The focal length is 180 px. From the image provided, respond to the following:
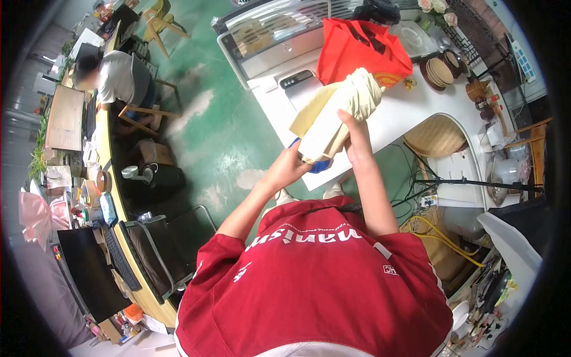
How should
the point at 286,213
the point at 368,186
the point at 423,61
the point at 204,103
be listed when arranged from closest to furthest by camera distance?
the point at 368,186 → the point at 286,213 → the point at 423,61 → the point at 204,103

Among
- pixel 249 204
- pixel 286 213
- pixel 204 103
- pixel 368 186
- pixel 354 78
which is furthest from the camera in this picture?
pixel 204 103

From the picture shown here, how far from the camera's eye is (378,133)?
599mm

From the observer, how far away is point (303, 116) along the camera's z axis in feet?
1.121

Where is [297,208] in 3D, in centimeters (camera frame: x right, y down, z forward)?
(4.9, 10.8, 47.7)

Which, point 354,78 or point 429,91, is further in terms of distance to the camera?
point 429,91

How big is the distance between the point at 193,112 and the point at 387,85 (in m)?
1.456

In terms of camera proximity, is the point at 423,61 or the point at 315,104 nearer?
the point at 315,104

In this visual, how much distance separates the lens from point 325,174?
24.57 inches

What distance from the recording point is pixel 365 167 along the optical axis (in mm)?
320

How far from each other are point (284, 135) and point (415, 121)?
0.565m

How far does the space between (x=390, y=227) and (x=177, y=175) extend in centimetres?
146.0

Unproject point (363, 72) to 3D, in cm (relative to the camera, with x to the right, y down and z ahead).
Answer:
(15.0, -17.1, 27.0)

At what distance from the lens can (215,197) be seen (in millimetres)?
1340

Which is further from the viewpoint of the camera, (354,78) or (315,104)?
(315,104)

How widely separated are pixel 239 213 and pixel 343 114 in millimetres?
281

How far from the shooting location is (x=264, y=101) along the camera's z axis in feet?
2.090

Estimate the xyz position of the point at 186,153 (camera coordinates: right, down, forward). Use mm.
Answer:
(-781, -127, 1399)

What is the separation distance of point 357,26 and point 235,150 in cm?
116.5

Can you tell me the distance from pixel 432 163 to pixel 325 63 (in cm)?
115.2

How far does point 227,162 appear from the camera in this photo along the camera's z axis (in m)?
1.367

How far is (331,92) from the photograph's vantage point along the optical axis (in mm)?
324

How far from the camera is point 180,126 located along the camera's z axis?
1.423m
